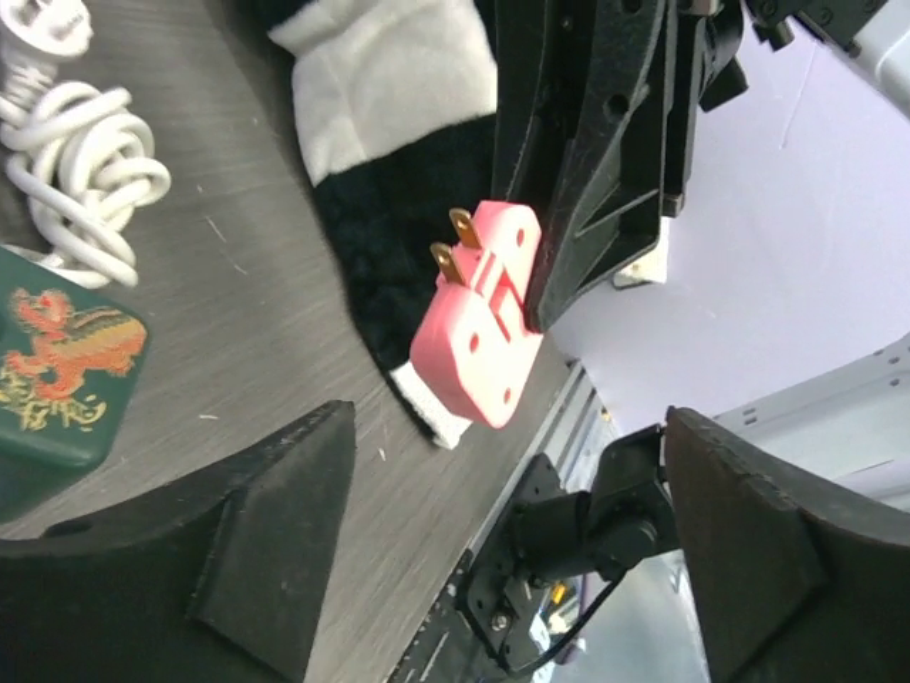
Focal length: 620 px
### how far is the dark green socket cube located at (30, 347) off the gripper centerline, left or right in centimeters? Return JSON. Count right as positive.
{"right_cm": -13}

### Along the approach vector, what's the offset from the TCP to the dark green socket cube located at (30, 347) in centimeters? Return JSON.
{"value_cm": 2}

